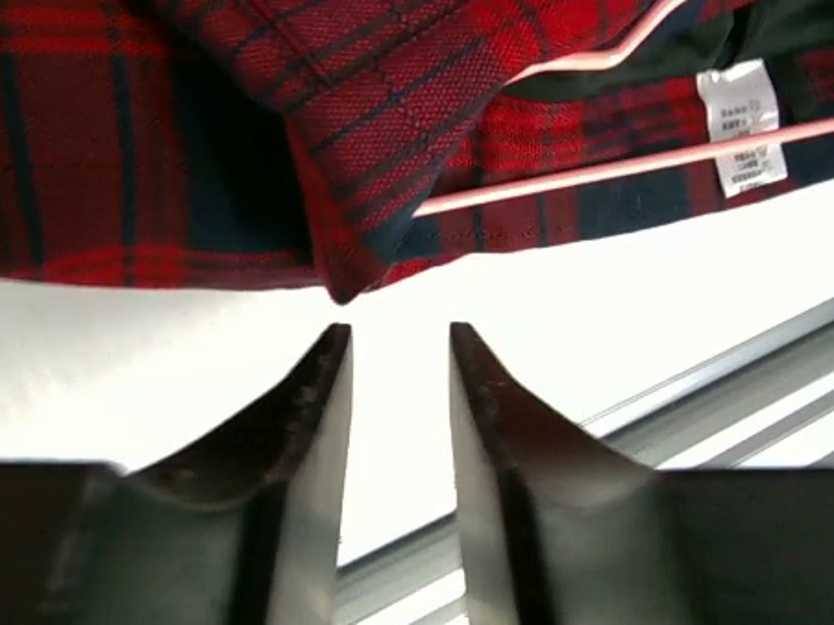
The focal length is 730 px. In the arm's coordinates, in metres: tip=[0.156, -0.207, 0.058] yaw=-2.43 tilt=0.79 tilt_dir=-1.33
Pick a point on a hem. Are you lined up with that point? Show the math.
Hem: pixel (337, 276)
Where the gripper would land if lowered vertically: (318, 286)
Offset right in the image ~ 0.000 m
Offset up in the image ~ 0.005 m
Image right, in the arm's axes = (cos(yaw), sin(yaw)) = (cos(-2.43), sin(-2.43)) = (-0.757, -0.653)
Image up, in the arm's axes = (-sin(yaw), cos(yaw)) = (0.653, -0.757)
Move = offset right * image right + offset up * image up = 0.000 * (-0.757, -0.653) + 0.005 * (0.653, -0.757) = (0.003, -0.004) m
Target = tip + move = (0.156, -0.207) + (0.003, -0.004) = (0.159, -0.211) m
Distance to move = sqrt(0.003**2 + (-0.004)**2) = 0.005 m
Lined up (within 0.02 m)? 0.005 < 0.02, so yes
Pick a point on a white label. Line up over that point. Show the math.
White label: pixel (738, 128)
Where the gripper would land if lowered vertically: (318, 286)
Offset right in the image ~ 0.146 m
Offset up in the image ~ 0.036 m
Image right, in the arm's axes = (cos(yaw), sin(yaw)) = (cos(-2.43), sin(-2.43)) = (-0.757, -0.653)
Image up, in the arm's axes = (-sin(yaw), cos(yaw)) = (0.653, -0.757)
Move = offset right * image right + offset up * image up = 0.146 * (-0.757, -0.653) + 0.036 * (0.653, -0.757) = (-0.087, -0.123) m
Target = tip + move = (0.156, -0.207) + (-0.087, -0.123) = (0.069, -0.330) m
Distance to move = sqrt((-0.087)**2 + (-0.123)**2) = 0.151 m
Lined up before the move (within 0.02 m)? 0.151 >= 0.02, so no
